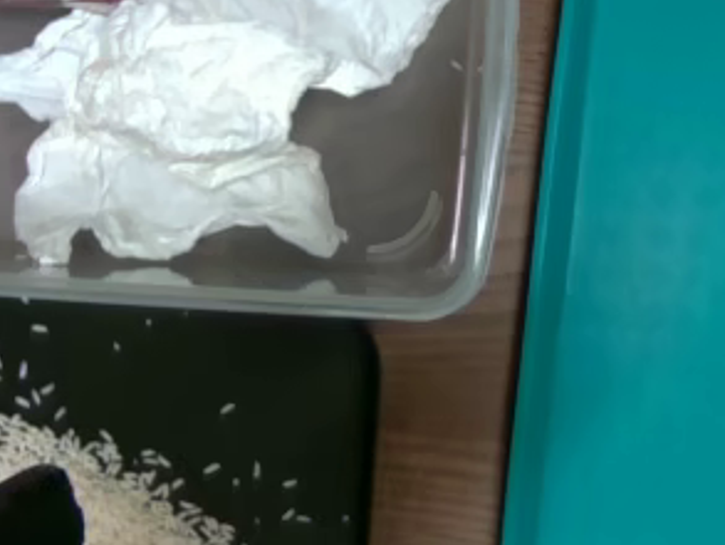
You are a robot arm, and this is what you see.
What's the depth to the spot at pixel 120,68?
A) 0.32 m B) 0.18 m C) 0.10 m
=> A
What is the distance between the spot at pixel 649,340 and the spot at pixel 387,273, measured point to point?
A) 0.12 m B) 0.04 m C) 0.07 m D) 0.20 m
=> A
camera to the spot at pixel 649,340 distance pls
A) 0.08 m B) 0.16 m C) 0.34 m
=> C
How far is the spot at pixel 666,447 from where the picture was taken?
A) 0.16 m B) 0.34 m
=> B
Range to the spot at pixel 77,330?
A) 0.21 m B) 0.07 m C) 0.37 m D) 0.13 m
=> C
